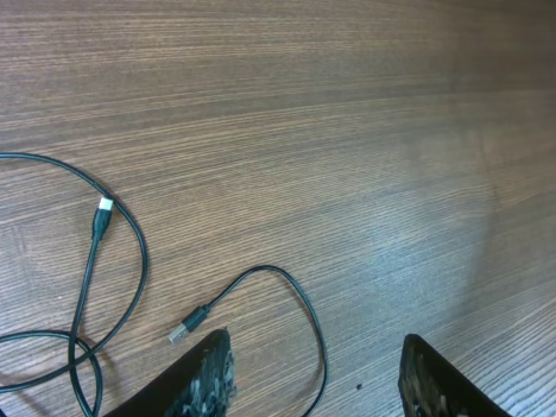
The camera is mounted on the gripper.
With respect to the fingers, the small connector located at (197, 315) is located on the left.
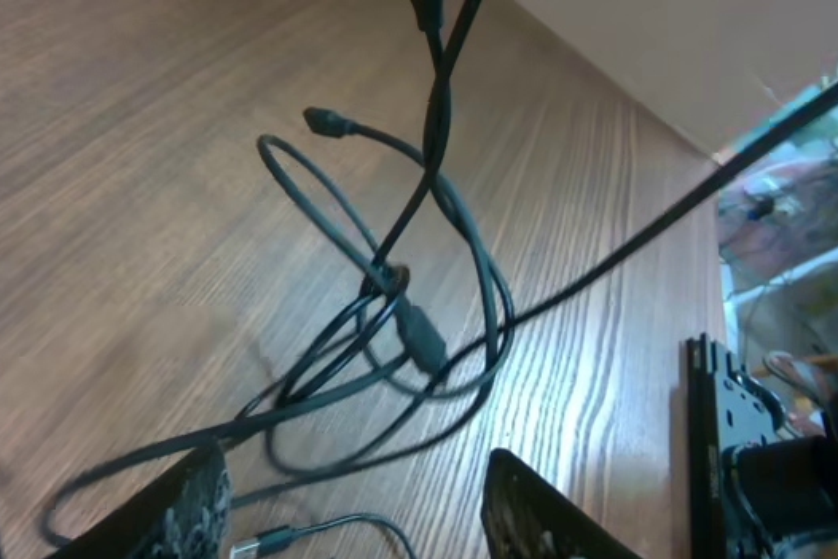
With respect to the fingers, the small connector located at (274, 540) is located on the left.
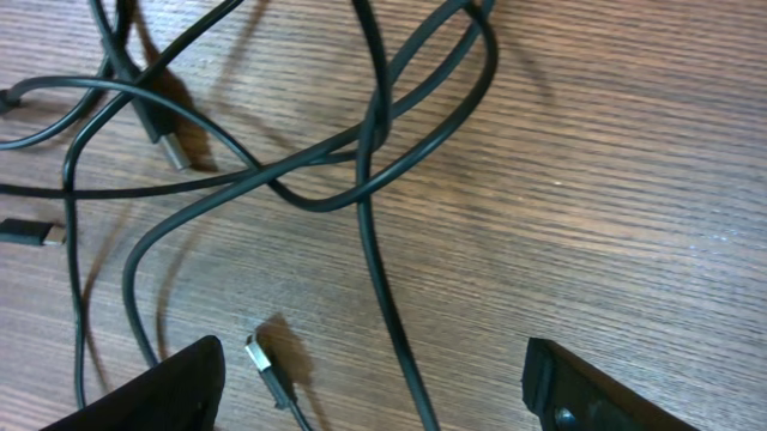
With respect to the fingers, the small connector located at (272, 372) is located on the left.
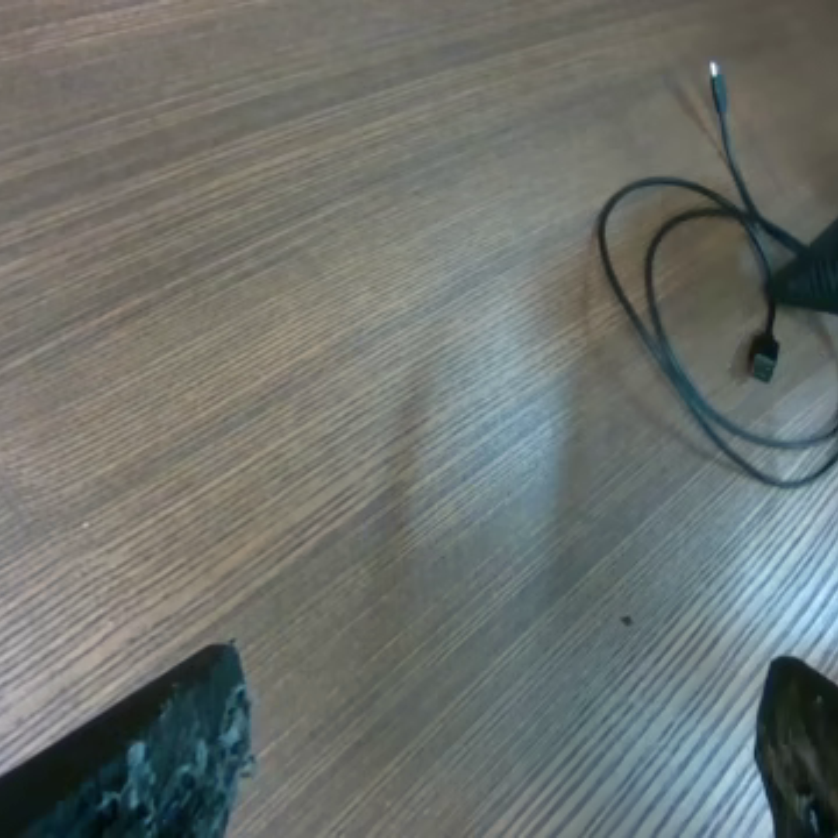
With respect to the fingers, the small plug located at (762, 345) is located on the right.
